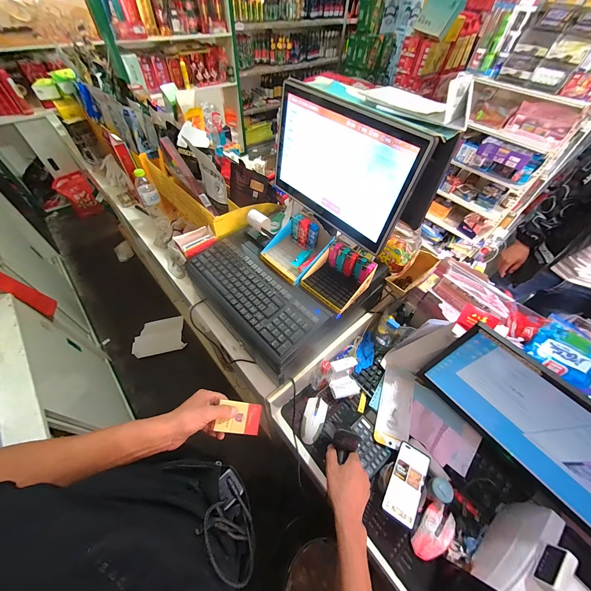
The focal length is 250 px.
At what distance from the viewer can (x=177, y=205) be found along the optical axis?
89.3cm

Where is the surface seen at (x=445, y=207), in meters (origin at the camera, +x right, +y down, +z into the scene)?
(1.250, -0.730, 2.070)

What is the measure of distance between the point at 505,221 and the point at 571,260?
1.359m

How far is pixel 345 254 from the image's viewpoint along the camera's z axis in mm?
597

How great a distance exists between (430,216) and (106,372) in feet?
8.658

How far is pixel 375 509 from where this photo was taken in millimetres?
614

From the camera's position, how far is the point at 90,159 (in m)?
1.306

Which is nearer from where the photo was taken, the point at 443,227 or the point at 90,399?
the point at 90,399

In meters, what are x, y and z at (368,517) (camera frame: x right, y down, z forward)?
(0.176, 0.539, 0.603)

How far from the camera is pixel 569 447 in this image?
463mm

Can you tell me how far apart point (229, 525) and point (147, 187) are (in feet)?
3.290

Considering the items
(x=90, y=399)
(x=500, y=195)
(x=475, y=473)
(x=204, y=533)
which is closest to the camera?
(x=204, y=533)

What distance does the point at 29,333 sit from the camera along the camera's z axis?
1.056 m

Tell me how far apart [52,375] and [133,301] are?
2.447 feet

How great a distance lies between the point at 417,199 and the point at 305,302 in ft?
1.134

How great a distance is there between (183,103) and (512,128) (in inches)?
77.74

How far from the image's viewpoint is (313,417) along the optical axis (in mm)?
706

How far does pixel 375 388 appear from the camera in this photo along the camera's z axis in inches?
30.06

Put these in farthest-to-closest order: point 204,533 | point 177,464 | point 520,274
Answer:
point 520,274
point 177,464
point 204,533

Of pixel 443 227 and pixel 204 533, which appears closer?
pixel 204 533

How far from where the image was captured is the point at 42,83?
4.051 ft

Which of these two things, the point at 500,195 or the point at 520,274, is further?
the point at 500,195

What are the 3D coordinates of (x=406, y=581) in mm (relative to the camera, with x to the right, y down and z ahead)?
(246, 631, 548)
